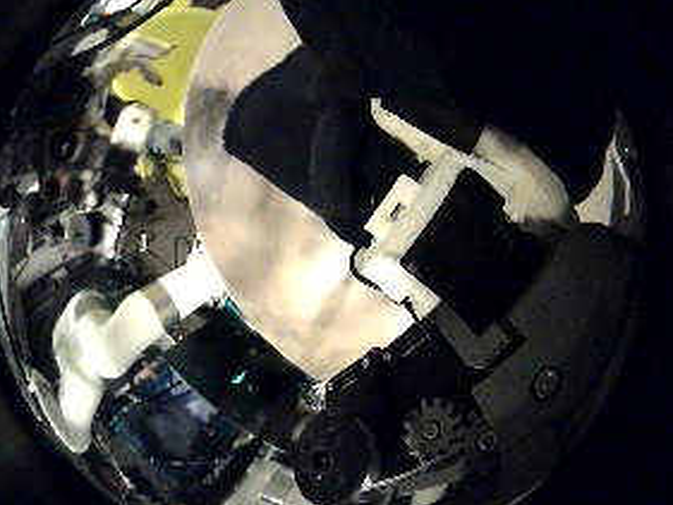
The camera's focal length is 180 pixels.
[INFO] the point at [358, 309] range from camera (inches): 8.1
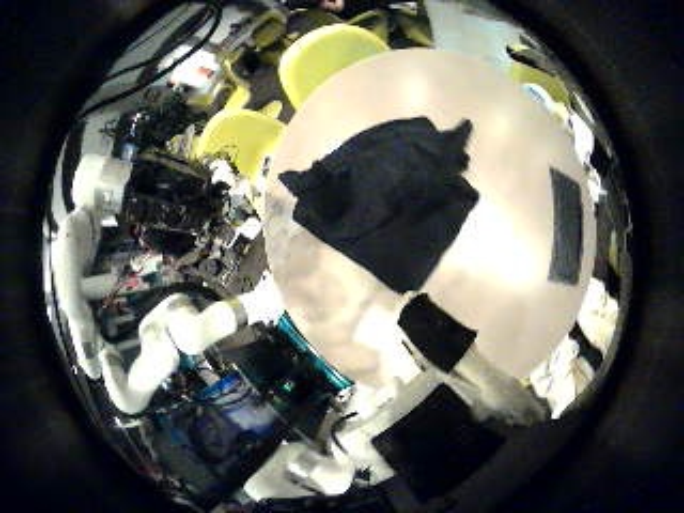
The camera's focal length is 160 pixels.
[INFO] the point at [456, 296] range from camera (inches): 9.2
